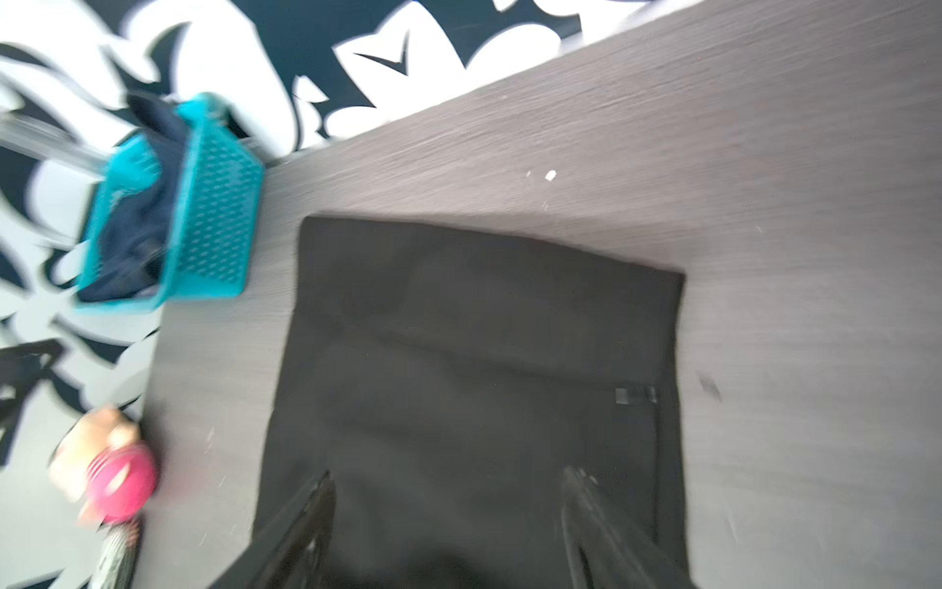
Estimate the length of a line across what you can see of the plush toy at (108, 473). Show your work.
Actual span ≈ 16.2 cm
Edge pixels: (75, 424), (135, 513)
Span in the image = √((135 − 75)² + (513 − 424)²) = 107 px
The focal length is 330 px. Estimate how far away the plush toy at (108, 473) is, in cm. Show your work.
Depth = focal length × actual span / span in the image = 330 × 16.2 / 107 = 50.0 cm
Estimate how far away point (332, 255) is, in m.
0.399
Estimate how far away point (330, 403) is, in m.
0.355
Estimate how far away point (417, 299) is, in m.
0.324
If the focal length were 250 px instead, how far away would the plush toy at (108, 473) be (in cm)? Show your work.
Depth = focal length × actual span / span in the image = 250 × 16.2 / 107 = 37.9 cm
